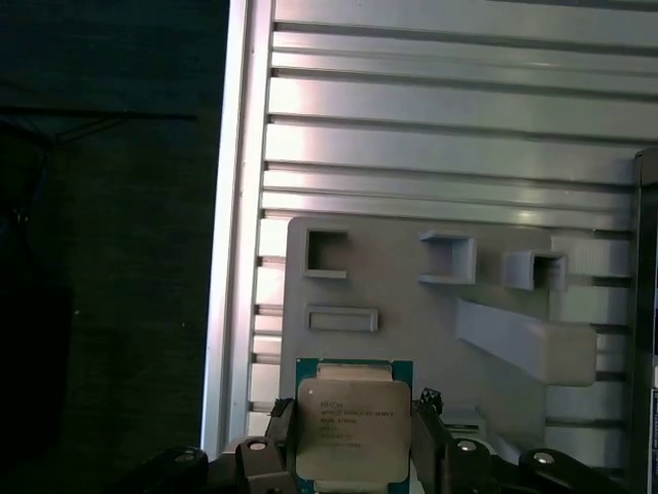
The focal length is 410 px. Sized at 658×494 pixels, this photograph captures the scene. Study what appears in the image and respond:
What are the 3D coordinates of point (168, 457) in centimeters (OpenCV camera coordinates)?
(-4.1, 5.2, 10.4)

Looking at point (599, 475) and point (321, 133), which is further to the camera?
point (321, 133)

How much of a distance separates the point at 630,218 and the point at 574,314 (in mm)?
95

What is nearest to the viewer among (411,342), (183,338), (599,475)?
(599,475)

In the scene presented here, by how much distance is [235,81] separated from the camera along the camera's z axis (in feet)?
1.112

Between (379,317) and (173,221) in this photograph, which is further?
(173,221)

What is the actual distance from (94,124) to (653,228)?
1230mm

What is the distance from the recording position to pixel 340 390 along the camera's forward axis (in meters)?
0.153

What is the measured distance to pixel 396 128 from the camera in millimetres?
344

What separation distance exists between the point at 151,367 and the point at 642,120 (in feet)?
3.928

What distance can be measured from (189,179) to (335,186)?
3.066 feet

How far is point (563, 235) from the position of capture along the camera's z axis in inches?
13.43

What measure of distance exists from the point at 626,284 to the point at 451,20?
0.269 m

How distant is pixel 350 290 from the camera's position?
331mm

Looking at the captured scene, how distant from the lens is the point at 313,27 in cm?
34.5

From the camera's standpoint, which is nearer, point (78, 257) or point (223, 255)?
point (223, 255)

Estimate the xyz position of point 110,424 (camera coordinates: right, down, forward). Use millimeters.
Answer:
(-616, 487, 1144)

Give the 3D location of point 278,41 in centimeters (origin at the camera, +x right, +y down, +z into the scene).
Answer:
(-4.2, -17.8, 34.3)

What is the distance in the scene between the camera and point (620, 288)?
0.340 meters

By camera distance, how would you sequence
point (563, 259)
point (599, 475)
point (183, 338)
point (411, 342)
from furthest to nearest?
point (183, 338), point (411, 342), point (563, 259), point (599, 475)

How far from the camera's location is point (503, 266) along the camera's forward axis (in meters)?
0.331

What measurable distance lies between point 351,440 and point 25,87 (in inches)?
57.95

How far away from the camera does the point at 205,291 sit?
1.161 meters
